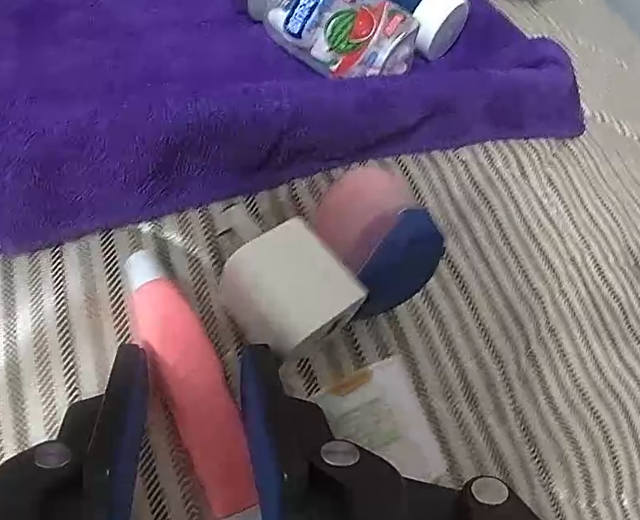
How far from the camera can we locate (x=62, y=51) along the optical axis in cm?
16.9

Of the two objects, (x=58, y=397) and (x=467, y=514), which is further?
(x=58, y=397)

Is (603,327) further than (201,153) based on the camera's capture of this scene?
Yes

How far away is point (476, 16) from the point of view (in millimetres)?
221

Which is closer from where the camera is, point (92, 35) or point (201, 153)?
point (201, 153)

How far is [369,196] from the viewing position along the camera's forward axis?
137 mm

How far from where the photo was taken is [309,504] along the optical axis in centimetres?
7.6

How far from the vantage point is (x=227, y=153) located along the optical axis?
5.47 inches

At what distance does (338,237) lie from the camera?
0.445 feet

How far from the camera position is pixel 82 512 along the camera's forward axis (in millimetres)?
64

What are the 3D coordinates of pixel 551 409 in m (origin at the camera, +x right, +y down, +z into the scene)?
(0.081, 0.050, 0.152)

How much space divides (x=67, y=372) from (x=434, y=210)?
0.442ft

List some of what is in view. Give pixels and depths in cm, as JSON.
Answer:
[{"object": "purple towel", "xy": [69, 123], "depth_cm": 11.2}]

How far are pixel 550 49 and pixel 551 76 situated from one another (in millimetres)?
18

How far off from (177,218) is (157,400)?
0.190 ft

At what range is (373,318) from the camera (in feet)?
0.494

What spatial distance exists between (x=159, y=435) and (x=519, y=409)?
0.110 metres

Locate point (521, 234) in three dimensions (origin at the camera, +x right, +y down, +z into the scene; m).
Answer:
(0.082, -0.009, 0.190)
